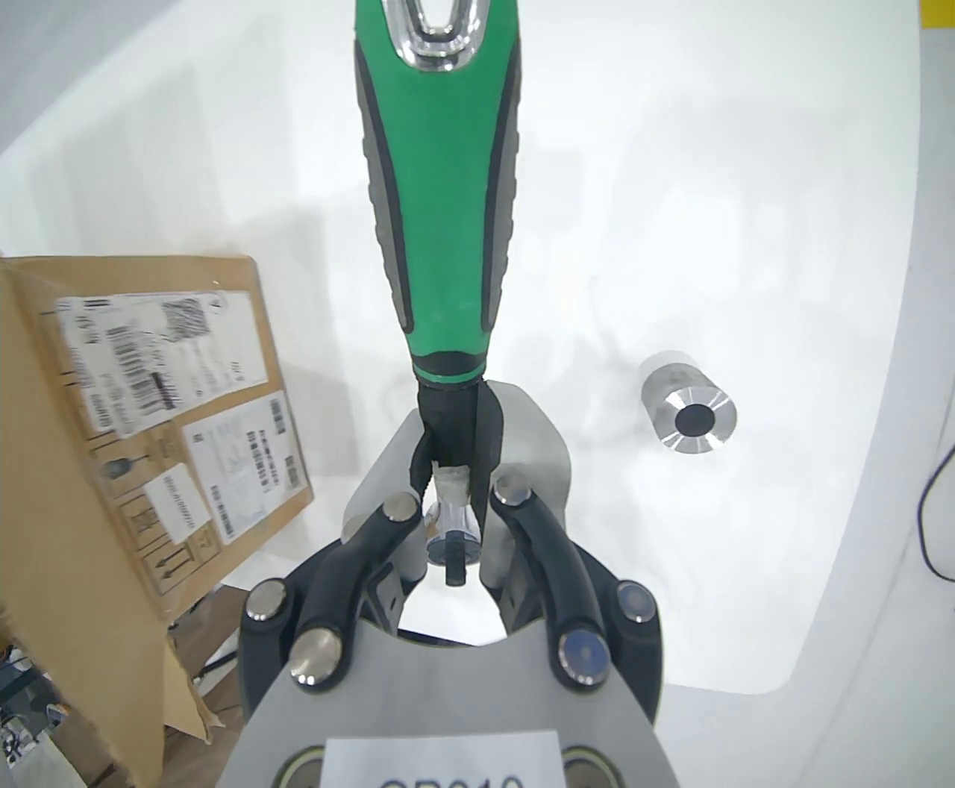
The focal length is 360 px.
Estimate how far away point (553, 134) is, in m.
0.204
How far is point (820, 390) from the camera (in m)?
0.201
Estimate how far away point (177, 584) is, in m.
0.237
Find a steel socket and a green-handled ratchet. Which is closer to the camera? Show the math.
Steel socket: pixel (689, 414), depth ~ 18.4 cm
Green-handled ratchet: pixel (442, 224), depth ~ 6.9 cm
Comparison: 6.9 < 18.4
Answer: green-handled ratchet
